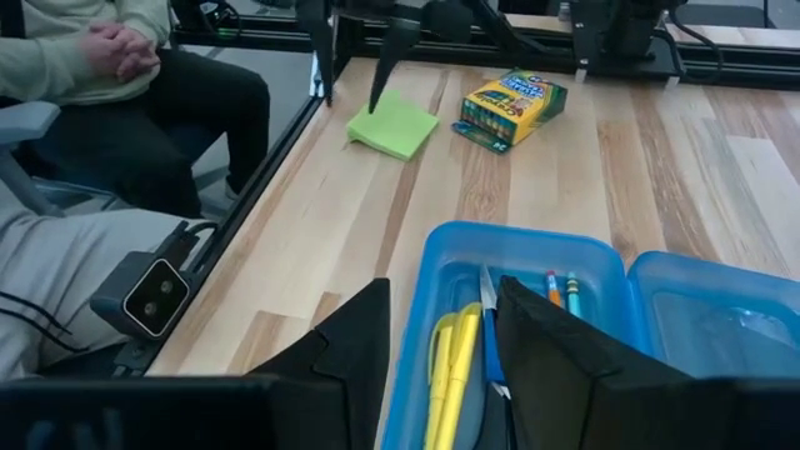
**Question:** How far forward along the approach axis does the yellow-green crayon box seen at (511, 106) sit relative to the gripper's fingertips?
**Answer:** 34.3 cm more.

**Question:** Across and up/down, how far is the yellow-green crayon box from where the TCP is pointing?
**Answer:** Shift 10.0 cm to the right and 2.5 cm up.

